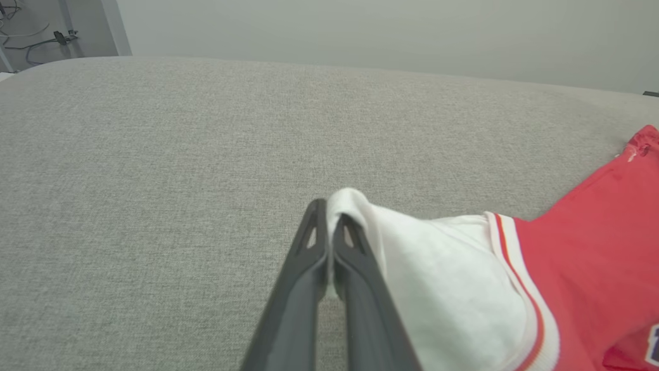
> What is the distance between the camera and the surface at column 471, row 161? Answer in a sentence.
The surface at column 471, row 161 has a depth from the camera of 269 mm.
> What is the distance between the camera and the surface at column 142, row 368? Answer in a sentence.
The surface at column 142, row 368 has a depth from the camera of 138 mm.
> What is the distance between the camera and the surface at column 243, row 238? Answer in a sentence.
The surface at column 243, row 238 has a depth from the camera of 189 mm.
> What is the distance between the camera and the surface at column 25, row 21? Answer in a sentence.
The surface at column 25, row 21 has a depth from the camera of 1342 mm.
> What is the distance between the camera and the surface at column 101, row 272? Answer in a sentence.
The surface at column 101, row 272 has a depth from the camera of 164 mm.
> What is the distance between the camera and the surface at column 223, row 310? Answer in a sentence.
The surface at column 223, row 310 has a depth from the camera of 160 mm.
